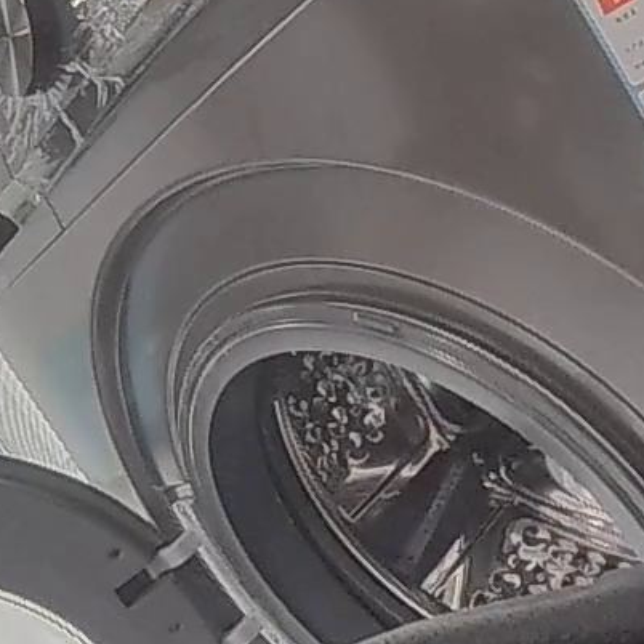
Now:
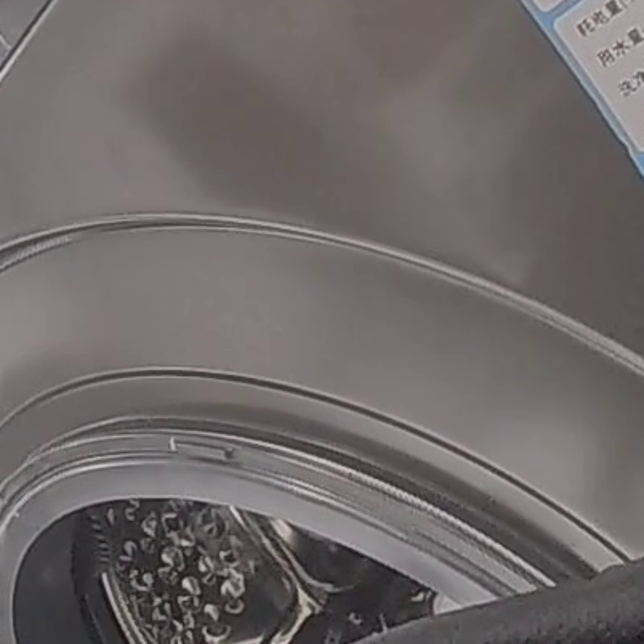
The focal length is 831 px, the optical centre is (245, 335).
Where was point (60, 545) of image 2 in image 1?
[250, 380]
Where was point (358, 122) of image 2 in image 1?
[505, 130]
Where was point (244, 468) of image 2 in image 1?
[401, 338]
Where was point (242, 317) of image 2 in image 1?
[414, 239]
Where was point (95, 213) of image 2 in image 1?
[314, 155]
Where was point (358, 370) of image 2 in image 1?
[490, 285]
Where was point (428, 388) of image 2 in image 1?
[537, 304]
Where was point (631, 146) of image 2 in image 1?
out of view
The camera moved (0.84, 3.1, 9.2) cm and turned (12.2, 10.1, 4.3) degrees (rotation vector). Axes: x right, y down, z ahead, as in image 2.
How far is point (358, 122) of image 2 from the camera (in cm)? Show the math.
Match in image 1: (505, 130)
Lens distortion: too large to triangulate
Depth by eye ≈ 16.6 cm
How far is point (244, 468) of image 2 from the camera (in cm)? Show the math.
Match in image 1: (401, 338)
Lens distortion: small
Without the rotation = (401, 338) rotated by (-12.2, -10.1, -4.3) degrees = (261, 510)
Parallax in y = 510 − 468 = 42 px
Pixels from centre = 510 − 335 = 175 px
Depth = (focal length × move down − pixels from centre × move ahead) / parallax = (831 × 3.1 − 175 × 9.2) / 42 = (2576.1 − 1610) / 42 = 966.1 / 42 = 23.0 cm
